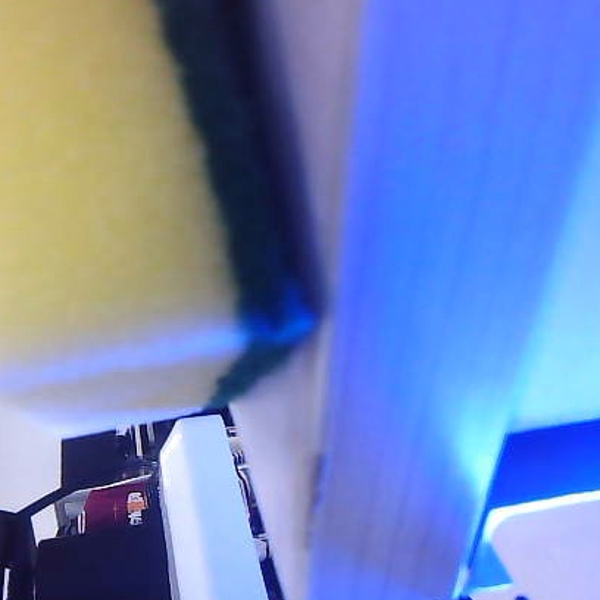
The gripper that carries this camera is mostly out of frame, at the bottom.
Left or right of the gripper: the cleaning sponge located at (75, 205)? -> Left.
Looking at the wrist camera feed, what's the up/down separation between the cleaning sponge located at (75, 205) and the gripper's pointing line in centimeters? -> 6 cm up.
